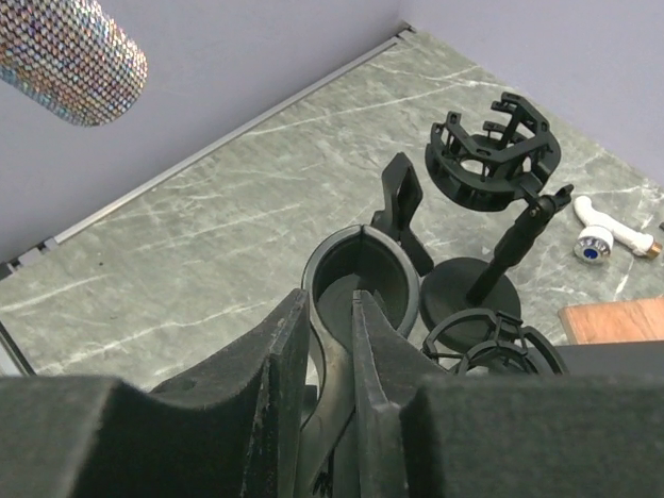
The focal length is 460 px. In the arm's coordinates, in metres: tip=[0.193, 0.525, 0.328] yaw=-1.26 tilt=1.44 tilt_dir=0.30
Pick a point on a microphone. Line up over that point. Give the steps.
Microphone: pixel (38, 34)
Where the gripper would land: (319, 450)
Gap right in the image ~ -0.084 m
Gap up in the image ~ 0.052 m
Image right, in the arm's axes = (cos(yaw), sin(yaw)) = (cos(-1.26), sin(-1.26)) = (0.306, -0.952)
Image up, in the arm's axes = (-sin(yaw), cos(yaw)) = (0.952, 0.306)
Move = gap right * image right + gap up * image up = -0.084 * (0.306, -0.952) + 0.052 * (0.952, 0.306) = (0.024, 0.096) m
Target = tip + move = (0.193, 0.525) + (0.024, 0.096) = (0.217, 0.621) m
Distance to move = sqrt(0.024**2 + 0.096**2) = 0.099 m
Lined up before the move (within 0.02 m)? 0.099 >= 0.02, so no
